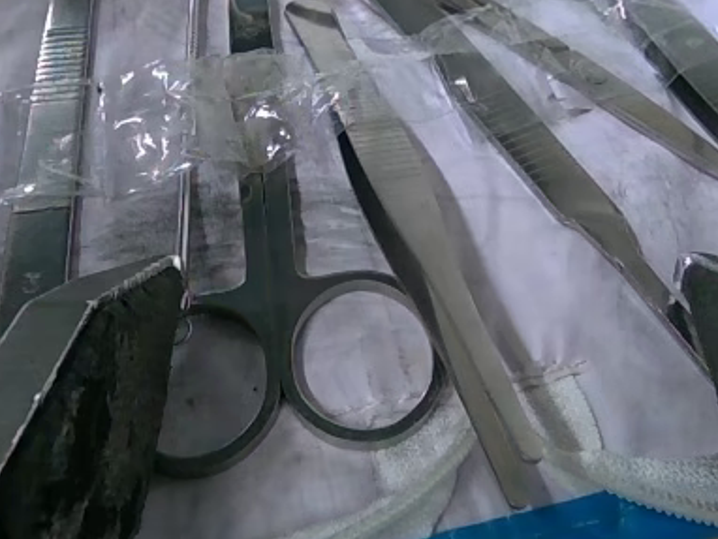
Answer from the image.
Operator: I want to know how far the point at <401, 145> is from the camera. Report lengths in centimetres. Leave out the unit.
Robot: 12.3
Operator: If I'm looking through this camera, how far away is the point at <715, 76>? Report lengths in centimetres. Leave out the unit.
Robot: 13.0
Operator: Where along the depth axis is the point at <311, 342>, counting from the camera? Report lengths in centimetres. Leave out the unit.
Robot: 10.1
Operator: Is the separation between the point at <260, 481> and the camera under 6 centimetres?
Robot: no
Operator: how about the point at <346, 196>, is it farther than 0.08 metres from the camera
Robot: yes
